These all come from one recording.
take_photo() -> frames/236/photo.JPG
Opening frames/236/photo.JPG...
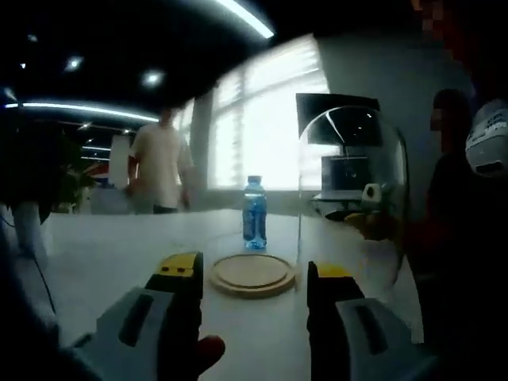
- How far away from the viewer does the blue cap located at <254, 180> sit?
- 18.5 in or so.
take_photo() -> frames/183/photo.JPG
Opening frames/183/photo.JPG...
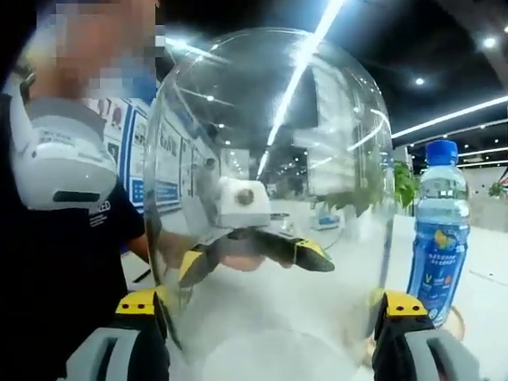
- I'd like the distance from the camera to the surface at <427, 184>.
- 5.0 in.
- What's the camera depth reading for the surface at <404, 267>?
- Roughly 12.0 in from the viewpoint.
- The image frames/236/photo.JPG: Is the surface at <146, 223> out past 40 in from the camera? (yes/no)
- No.
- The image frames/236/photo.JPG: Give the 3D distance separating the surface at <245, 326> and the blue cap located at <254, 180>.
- Around 14.5 in.
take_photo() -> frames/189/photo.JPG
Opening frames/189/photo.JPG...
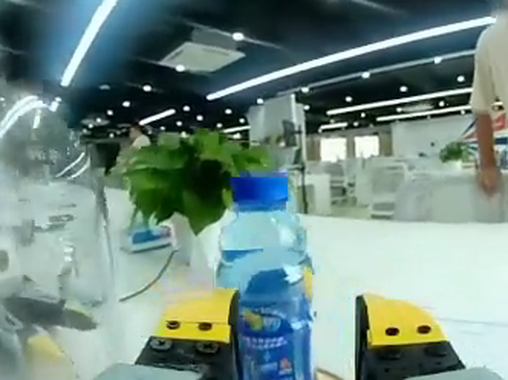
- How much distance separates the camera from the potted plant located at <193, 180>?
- About 25.4 in from the camera.
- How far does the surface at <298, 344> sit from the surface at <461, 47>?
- They're about 197.4 in apart.
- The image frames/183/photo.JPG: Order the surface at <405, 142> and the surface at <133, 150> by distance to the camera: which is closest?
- The surface at <133, 150>.
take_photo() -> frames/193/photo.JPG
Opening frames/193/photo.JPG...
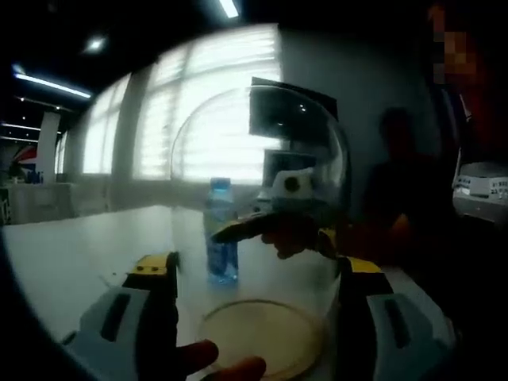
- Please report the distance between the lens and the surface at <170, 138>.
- The camera is 61.8 in from the surface at <170, 138>.
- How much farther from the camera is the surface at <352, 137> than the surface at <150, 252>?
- By about 29.5 in.
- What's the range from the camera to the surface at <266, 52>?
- 52.9 in.
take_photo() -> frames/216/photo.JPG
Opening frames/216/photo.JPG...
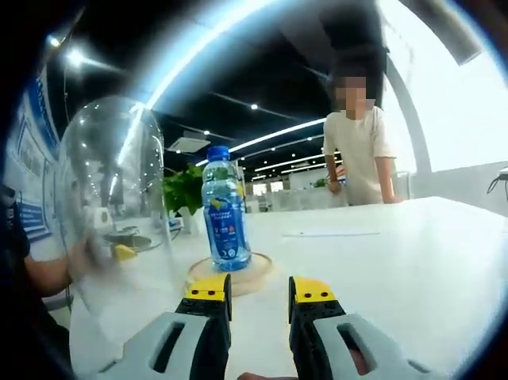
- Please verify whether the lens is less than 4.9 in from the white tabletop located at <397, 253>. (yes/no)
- No.
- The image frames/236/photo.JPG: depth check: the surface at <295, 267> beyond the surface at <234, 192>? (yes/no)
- No.
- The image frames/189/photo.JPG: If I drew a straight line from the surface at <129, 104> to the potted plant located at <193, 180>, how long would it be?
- ~220.9 in
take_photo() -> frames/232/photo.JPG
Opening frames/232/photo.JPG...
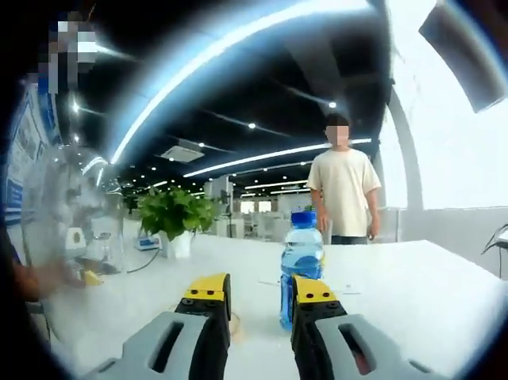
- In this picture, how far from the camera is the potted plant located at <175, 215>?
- Depth: 23.5 in.
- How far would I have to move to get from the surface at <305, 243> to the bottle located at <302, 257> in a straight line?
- It's about 0.8 in.
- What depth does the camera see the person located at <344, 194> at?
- I'd say 41.3 in.
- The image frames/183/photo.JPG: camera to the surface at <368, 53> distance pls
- Estimated at 69.9 in.
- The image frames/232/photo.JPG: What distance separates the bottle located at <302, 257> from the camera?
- I'd say 8.8 in.
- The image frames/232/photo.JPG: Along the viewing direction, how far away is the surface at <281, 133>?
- It's roughly 141.9 in from the lens.
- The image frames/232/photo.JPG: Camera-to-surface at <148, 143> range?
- Somewhere near 135.9 in.
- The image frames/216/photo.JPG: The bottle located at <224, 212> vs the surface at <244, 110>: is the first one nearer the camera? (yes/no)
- Yes.
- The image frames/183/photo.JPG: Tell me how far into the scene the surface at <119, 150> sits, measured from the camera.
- Estimated at 58.7 in.
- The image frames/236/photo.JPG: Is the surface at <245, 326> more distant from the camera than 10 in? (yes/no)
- No.
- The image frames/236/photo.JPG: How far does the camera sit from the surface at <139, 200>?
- It's 37.8 in away.
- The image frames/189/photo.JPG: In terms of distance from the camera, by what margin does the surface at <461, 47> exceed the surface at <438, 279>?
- Depth difference is 124.2 in.
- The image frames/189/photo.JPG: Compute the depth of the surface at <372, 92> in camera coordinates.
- Around 204.0 in.
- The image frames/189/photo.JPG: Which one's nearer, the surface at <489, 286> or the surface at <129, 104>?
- The surface at <489, 286> is closer.
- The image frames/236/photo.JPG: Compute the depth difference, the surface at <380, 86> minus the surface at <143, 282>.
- It's 29.7 in farther away.
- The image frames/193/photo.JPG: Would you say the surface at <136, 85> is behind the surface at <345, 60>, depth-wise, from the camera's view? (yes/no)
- Yes.
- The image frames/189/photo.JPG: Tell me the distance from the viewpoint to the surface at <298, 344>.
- 8.2 in from the camera.
